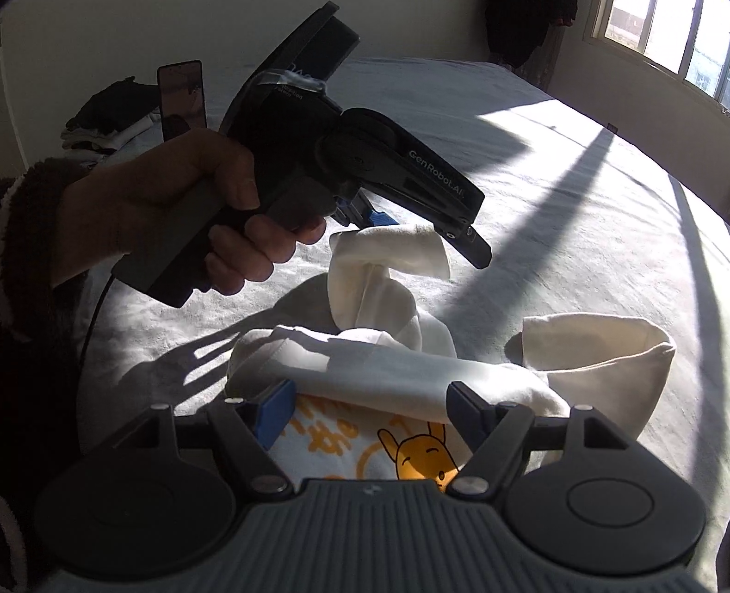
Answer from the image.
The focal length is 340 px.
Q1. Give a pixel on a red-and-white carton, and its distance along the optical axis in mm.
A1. This photo doesn't show any red-and-white carton.

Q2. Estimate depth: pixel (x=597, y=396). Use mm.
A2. About 204mm from the camera.

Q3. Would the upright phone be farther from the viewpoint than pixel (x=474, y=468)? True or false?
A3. True.

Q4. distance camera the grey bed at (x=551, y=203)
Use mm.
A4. That's 461mm.

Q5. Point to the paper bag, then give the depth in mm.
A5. This image doesn't seem to have a paper bag in it.

